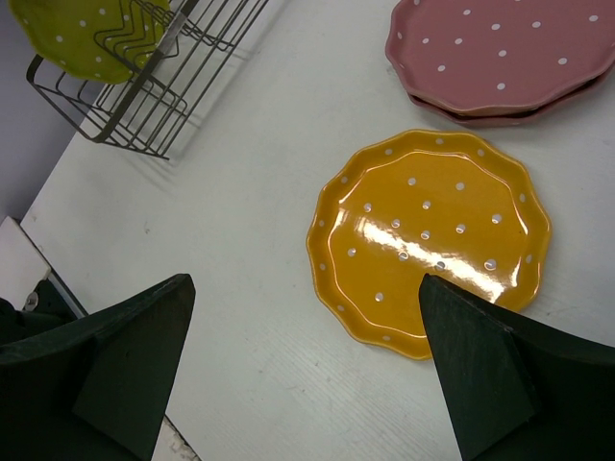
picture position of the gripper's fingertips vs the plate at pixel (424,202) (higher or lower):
lower
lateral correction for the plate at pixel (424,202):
right
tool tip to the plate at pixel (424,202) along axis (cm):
15.3
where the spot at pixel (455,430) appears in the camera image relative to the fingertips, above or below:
below
